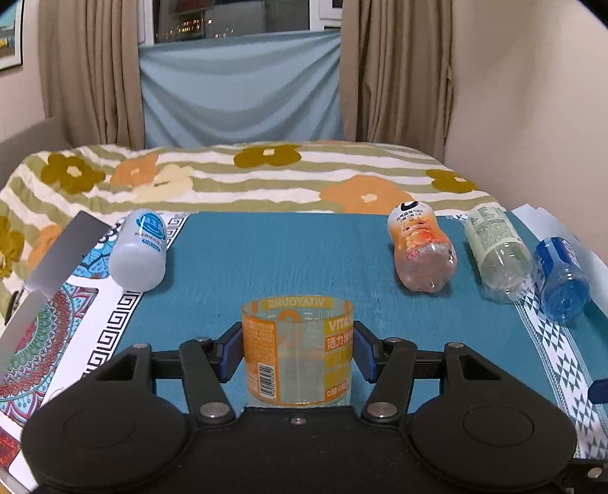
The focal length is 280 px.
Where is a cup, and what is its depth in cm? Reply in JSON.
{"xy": [296, 338], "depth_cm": 11.6}
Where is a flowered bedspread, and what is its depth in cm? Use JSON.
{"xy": [108, 182], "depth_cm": 96.9}
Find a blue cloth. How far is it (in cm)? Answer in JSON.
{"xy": [271, 86], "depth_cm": 130.1}
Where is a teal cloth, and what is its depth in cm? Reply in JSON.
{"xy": [227, 259], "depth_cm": 30.4}
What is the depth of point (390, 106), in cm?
126.6
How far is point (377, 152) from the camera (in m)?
1.092
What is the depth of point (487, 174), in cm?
97.7
